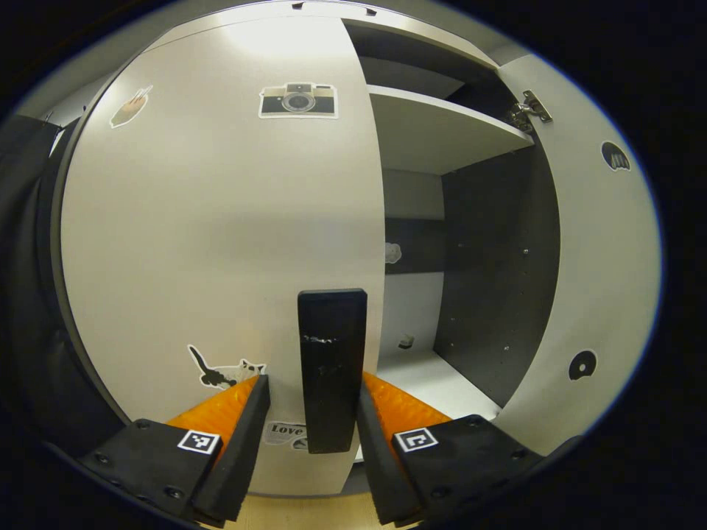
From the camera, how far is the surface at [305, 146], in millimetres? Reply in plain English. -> From the viewpoint of this photo, the surface at [305, 146] is 114 mm away.
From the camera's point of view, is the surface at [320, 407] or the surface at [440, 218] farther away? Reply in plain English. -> Comparing the surface at [320, 407] and the surface at [440, 218], the more distant object is the surface at [440, 218].
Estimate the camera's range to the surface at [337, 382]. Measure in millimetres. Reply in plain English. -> The surface at [337, 382] sits 103 mm from the camera.
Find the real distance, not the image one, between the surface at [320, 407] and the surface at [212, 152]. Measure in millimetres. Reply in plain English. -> distance from the surface at [320, 407] to the surface at [212, 152] is roughly 176 mm
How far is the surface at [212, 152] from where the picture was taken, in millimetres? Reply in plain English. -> From the look of it, the surface at [212, 152] is 103 mm from the camera.
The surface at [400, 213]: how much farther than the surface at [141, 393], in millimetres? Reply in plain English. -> Along the viewing axis, the surface at [400, 213] lies beyond the surface at [141, 393] by 370 mm.
